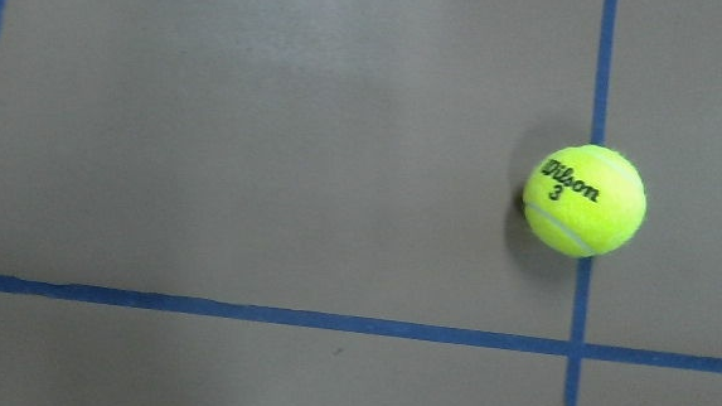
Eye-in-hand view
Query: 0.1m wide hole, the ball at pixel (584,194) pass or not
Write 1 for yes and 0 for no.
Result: 1
